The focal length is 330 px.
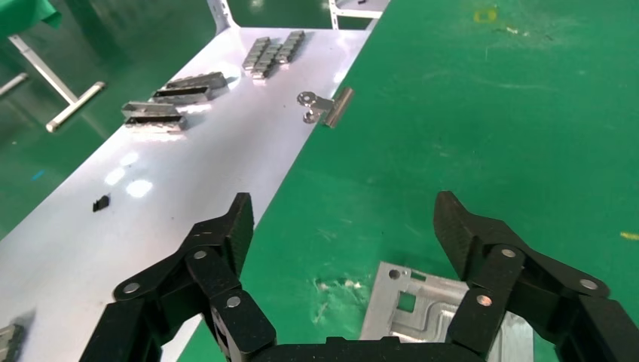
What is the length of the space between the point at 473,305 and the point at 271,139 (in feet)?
1.755

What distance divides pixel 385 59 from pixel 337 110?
0.412ft

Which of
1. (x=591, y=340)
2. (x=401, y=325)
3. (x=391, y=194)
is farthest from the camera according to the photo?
(x=391, y=194)

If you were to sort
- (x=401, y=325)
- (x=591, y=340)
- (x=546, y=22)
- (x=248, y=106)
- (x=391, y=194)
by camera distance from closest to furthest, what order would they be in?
1. (x=591, y=340)
2. (x=401, y=325)
3. (x=391, y=194)
4. (x=546, y=22)
5. (x=248, y=106)

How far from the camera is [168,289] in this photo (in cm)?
10.4

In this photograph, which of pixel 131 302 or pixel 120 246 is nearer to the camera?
pixel 131 302

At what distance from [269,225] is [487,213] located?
0.207 metres

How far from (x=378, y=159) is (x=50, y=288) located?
19.92 inches

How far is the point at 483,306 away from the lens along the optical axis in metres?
0.087

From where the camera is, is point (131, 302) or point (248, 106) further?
point (248, 106)

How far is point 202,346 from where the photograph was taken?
0.875 ft

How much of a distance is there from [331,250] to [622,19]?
20.19 inches

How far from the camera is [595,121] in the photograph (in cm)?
34.6

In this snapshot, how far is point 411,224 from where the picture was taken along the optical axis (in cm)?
30.5

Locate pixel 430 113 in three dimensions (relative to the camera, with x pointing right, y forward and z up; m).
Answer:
(0.132, 0.391, 0.086)

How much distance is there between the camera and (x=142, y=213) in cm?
53.3

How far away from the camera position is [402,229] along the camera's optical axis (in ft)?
0.995

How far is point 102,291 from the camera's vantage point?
0.457m

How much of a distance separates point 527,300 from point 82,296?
1.800 ft

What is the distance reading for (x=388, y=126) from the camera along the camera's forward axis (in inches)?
15.26

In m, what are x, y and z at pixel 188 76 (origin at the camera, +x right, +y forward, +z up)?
(-0.295, 0.732, 0.243)

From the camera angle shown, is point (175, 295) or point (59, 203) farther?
point (59, 203)

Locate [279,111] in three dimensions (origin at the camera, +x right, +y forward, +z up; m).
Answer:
(-0.080, 0.639, 0.142)
